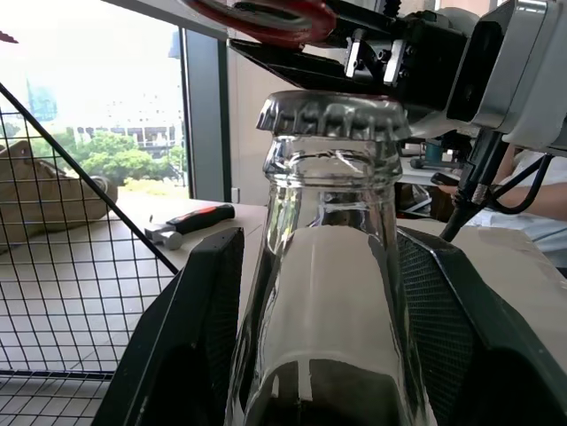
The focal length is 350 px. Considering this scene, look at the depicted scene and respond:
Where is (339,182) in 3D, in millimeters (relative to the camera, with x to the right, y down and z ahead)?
(13, -7, 78)

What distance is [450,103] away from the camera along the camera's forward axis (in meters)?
0.12

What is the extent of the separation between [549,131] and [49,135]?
0.21 meters

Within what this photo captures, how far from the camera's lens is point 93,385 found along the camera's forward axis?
21.9cm

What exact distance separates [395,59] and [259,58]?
0.189 ft

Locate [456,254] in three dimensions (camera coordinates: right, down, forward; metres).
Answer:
(0.039, 0.009, 0.078)

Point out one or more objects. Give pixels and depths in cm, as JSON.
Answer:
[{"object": "metal cap", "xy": [332, 116], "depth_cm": 7.5}]

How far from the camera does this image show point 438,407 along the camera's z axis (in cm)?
6.8

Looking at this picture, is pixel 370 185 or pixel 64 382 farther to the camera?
pixel 64 382

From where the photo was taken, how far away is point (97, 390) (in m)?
0.22

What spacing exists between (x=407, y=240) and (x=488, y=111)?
0.06 m

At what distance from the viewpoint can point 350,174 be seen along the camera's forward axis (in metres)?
0.08

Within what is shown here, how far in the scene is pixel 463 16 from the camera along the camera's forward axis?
142 millimetres

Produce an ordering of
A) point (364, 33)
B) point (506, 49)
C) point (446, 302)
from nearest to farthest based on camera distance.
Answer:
point (446, 302), point (506, 49), point (364, 33)

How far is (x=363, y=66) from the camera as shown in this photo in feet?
0.49

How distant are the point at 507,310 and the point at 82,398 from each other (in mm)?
240

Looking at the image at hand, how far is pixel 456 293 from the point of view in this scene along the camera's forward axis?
65 millimetres

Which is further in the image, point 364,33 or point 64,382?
point 64,382
